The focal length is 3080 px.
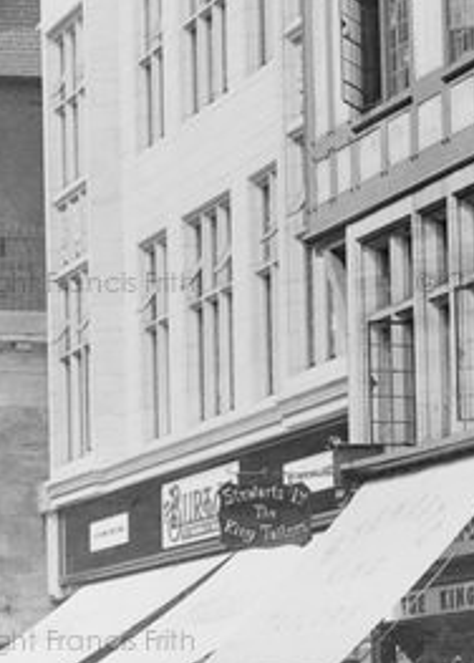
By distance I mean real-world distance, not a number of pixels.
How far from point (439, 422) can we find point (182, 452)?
9.85 meters

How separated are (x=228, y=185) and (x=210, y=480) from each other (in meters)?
3.27

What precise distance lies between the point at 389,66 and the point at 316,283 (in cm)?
496

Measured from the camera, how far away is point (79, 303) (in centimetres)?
4030

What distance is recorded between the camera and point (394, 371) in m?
26.8

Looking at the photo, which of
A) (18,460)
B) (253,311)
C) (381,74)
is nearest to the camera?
(381,74)

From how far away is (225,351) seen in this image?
34.6m

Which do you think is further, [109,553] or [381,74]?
[109,553]

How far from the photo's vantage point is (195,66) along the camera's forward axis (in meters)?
35.8

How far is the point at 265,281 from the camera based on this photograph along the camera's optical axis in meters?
33.4

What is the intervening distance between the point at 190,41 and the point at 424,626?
11702mm

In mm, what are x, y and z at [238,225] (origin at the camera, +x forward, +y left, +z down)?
(33815, -14, -1161)

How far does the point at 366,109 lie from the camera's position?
2746 cm

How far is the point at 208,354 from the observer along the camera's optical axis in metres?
35.3

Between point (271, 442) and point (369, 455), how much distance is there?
16.5ft

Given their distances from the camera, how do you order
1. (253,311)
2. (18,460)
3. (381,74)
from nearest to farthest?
(381,74)
(253,311)
(18,460)

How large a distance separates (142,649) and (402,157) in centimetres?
733

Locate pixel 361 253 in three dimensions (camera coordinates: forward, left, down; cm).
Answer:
(2753, -111, -70)

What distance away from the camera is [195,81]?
35.8m

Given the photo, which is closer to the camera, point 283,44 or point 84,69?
point 283,44

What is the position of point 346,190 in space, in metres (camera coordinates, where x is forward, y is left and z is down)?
(27.75, -0.99, -1.27)

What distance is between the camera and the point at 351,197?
27560 mm

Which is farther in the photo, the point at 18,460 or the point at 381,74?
the point at 18,460
